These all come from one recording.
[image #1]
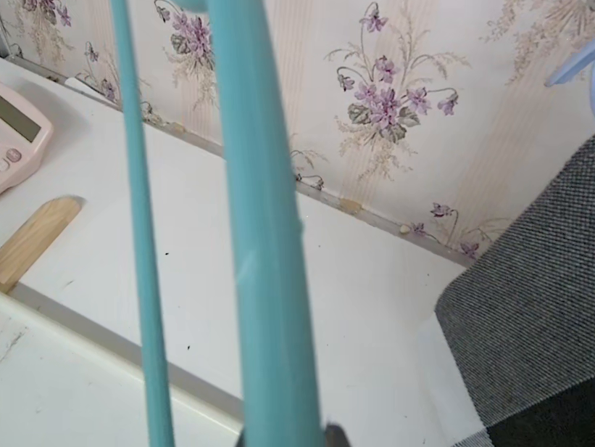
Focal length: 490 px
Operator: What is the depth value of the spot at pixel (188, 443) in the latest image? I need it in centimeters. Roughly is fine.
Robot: 39
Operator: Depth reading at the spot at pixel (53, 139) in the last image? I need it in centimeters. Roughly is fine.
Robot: 54
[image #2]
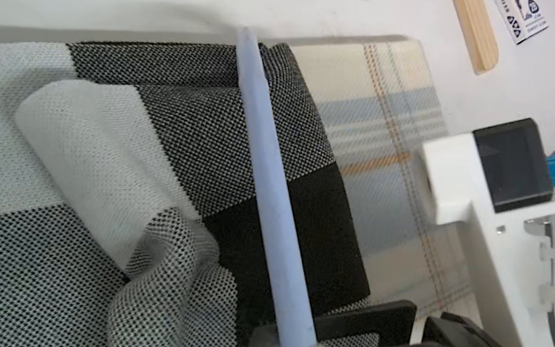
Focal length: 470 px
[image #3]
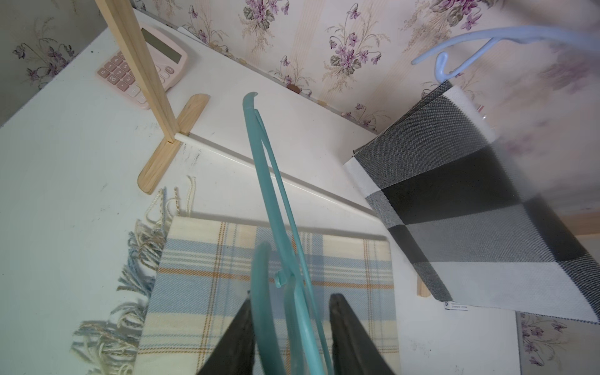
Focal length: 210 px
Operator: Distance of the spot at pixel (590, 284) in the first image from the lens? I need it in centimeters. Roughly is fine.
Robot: 23
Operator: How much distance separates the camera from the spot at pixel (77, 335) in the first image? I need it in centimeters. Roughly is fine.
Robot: 40
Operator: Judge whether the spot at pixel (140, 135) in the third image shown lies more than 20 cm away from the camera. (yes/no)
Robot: Yes.
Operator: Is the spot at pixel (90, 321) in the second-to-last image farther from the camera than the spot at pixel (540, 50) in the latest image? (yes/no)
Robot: No.
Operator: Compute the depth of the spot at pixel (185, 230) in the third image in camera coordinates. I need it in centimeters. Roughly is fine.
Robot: 36
